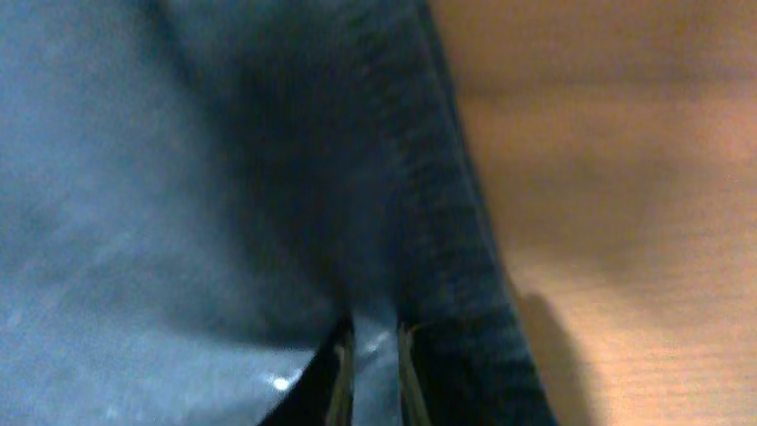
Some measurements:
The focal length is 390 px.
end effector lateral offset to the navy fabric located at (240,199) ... 3 cm to the left.
